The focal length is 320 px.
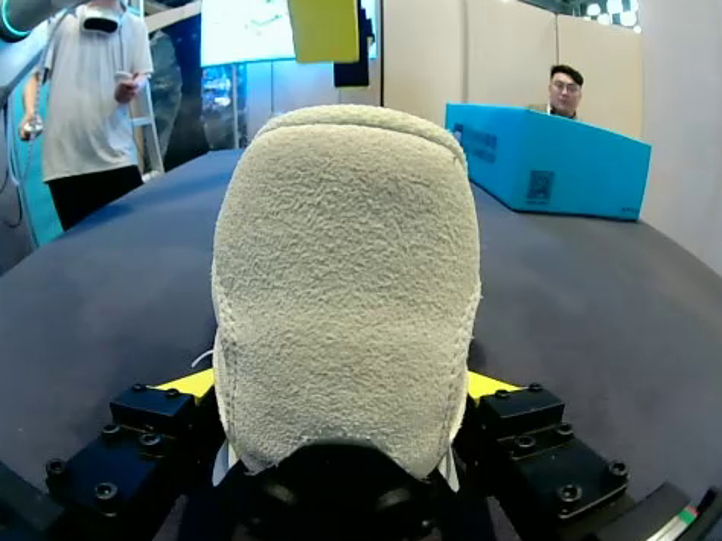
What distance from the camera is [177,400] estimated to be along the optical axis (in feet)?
0.24

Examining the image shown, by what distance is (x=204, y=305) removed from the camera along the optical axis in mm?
202

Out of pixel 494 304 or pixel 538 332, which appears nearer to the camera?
pixel 538 332

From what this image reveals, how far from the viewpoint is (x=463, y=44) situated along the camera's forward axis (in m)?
1.72

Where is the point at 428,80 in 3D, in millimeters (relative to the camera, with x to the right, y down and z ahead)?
(461, -1221, 1783)

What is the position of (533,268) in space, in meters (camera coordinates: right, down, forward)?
(0.157, 0.000, 0.261)

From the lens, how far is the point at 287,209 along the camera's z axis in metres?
0.07

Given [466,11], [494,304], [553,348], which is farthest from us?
[466,11]

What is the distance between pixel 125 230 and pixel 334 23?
37.3cm

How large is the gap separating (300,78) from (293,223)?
6.850 ft

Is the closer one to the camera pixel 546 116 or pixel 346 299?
pixel 346 299

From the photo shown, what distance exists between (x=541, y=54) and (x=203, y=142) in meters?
2.61

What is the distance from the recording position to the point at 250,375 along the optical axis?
2.91 inches

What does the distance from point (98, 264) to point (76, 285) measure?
4.3 cm

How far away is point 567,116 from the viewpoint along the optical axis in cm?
132.6

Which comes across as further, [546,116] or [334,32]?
[546,116]

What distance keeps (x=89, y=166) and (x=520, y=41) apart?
8.586 feet

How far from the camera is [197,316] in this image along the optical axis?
19.1cm

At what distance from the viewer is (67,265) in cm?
23.2

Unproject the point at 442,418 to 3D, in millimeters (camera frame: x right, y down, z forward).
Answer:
(22, 39, 76)

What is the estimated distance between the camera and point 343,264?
7.3 centimetres

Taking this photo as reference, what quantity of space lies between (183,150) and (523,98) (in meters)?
2.53

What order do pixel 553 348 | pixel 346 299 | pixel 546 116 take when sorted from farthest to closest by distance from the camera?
pixel 546 116, pixel 553 348, pixel 346 299
